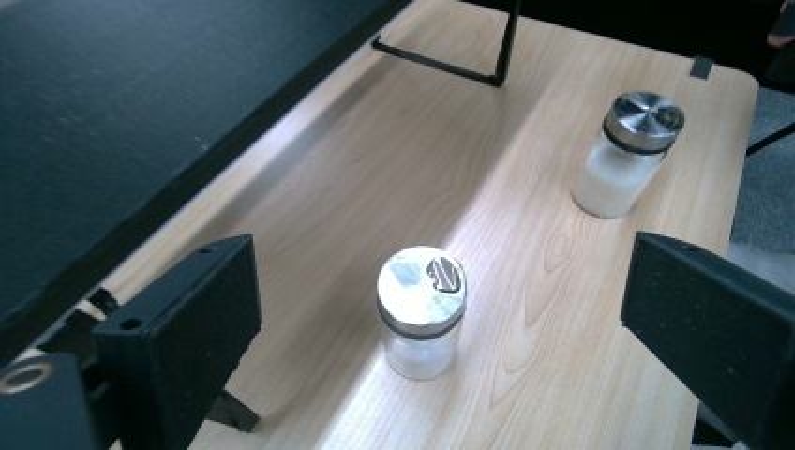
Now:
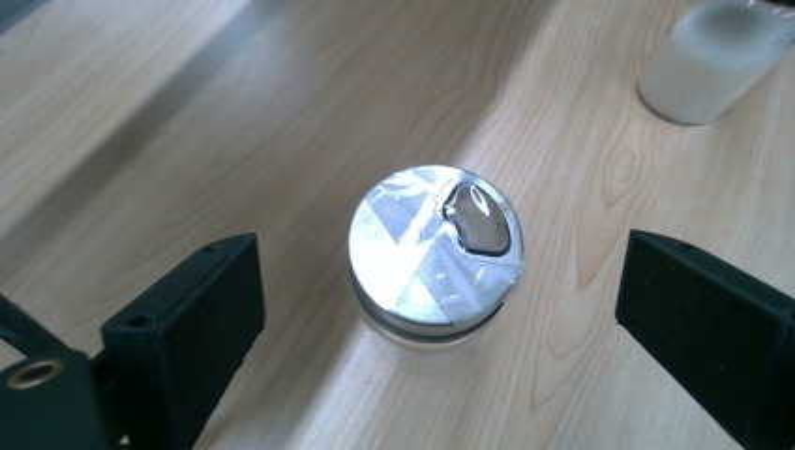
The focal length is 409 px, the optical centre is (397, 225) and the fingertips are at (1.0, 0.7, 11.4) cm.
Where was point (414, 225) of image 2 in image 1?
[412, 277]
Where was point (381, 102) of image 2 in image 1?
[396, 199]
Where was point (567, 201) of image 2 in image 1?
[520, 269]
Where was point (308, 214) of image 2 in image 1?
[345, 275]
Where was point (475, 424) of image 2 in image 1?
[453, 415]
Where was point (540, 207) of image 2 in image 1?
[501, 273]
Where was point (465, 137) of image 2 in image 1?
[452, 225]
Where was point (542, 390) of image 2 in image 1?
[499, 393]
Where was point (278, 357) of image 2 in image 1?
[323, 367]
